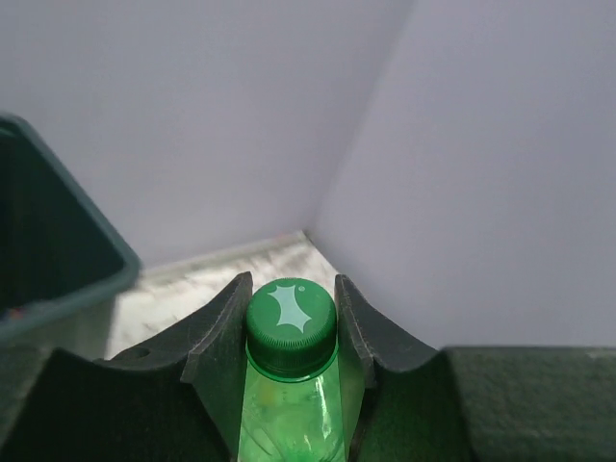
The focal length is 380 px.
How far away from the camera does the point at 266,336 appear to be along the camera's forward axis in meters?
0.111

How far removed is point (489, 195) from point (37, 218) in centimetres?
66.7

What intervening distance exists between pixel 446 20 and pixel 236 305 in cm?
72.9

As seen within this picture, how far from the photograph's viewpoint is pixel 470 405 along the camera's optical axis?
0.102ft

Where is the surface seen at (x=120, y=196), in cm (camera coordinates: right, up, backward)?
(-30.5, 6.2, -60.1)

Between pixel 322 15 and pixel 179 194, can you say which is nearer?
pixel 322 15

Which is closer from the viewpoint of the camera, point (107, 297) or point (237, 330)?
point (237, 330)

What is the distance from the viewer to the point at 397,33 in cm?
72.6

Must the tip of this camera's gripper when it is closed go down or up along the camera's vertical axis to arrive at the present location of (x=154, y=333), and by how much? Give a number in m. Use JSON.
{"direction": "down", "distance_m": 0.147}

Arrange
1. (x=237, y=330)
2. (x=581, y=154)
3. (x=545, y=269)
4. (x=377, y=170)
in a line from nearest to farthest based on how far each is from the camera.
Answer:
(x=237, y=330)
(x=581, y=154)
(x=545, y=269)
(x=377, y=170)

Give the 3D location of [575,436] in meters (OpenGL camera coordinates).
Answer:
(0.021, -0.016, -0.029)

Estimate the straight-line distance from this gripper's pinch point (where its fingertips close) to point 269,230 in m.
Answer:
0.787

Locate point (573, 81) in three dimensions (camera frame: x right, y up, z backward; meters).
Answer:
(0.385, 0.227, -0.548)

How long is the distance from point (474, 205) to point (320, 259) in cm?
39.3

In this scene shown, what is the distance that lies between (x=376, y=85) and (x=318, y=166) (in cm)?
21.5

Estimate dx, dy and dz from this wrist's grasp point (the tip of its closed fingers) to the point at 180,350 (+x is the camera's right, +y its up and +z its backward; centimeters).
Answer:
(-2.0, -0.5, 7.2)

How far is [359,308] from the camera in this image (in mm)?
105

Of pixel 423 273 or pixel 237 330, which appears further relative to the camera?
pixel 423 273

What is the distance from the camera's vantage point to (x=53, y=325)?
267mm

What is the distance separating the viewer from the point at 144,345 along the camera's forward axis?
8.2cm

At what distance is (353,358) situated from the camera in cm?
7.9

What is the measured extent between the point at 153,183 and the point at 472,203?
0.565 metres

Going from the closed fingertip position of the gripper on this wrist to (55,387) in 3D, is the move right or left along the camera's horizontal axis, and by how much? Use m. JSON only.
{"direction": "left", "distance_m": 0.020}

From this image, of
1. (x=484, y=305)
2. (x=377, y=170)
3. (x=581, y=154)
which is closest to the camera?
(x=581, y=154)

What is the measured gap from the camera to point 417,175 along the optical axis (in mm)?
768

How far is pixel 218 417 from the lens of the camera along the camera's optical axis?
0.290ft

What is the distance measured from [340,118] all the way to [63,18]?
0.518 meters
